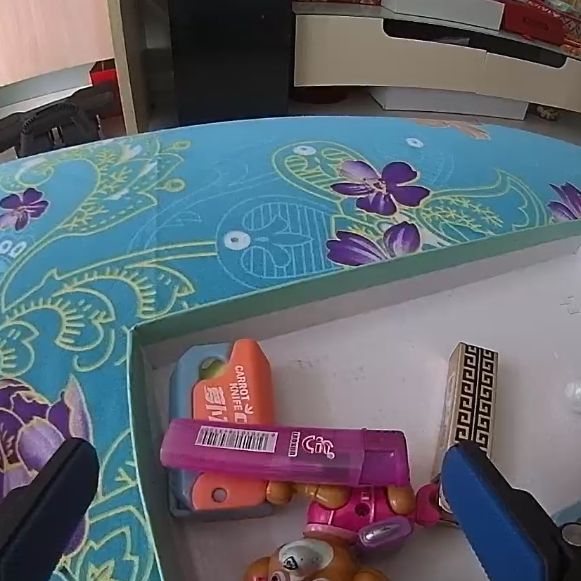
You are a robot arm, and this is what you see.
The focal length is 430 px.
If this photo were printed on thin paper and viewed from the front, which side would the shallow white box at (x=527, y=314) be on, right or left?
right
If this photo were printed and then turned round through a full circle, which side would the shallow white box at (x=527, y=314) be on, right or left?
right
